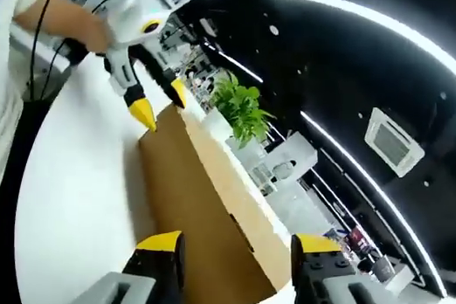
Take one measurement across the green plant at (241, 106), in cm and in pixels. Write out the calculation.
True size ≈ 36.8 cm
Endpoints: (223, 77), (262, 139)
Apparent size = √((262 − 223)² + (139 − 77)²) = 73 px
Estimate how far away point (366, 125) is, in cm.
236.9
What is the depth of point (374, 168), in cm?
276.7
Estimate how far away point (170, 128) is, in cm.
24.7
